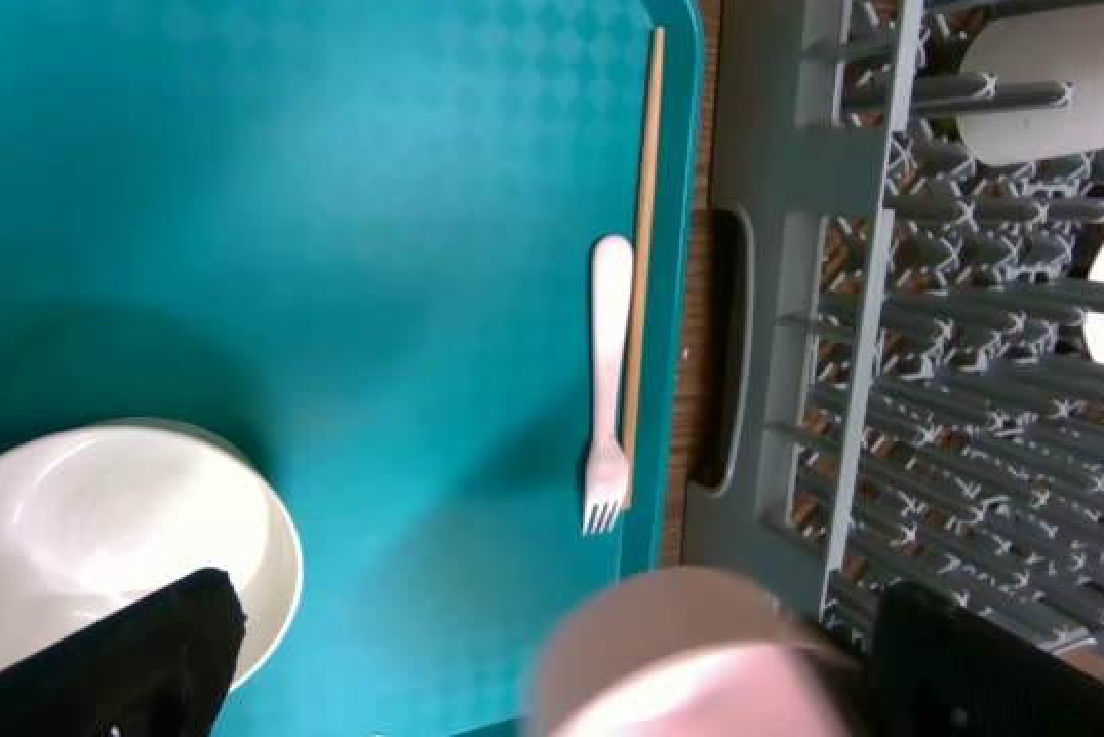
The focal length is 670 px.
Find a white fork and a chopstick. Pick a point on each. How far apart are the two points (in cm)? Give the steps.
White fork: pixel (612, 253), depth ≈ 31.9 cm
Chopstick: pixel (659, 31), depth ≈ 30.4 cm
Difference in the image plane ≈ 10.2 cm
Depth difference = 31.9 − 30.4 = 1.5 cm
Straight-line distance = √(difference in the image plane² + depth difference²) = √(10.2² + 1.5²) = 10.3 cm
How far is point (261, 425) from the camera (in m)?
0.283
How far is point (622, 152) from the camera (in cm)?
31.6
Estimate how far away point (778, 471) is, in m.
0.336
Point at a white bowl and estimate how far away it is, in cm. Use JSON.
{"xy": [111, 508], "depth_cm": 26.4}
